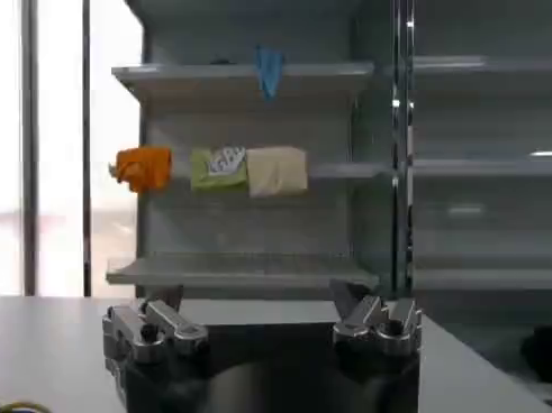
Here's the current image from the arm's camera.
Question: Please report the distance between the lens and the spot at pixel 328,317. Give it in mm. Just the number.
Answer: 608

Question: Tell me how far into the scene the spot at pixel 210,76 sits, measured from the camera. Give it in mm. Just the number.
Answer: 1255

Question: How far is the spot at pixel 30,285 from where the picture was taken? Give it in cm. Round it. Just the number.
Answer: 182

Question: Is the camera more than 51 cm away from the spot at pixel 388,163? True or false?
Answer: true

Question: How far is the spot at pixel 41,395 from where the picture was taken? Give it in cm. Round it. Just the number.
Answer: 34

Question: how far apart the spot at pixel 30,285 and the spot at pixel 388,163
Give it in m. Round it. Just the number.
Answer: 1.82

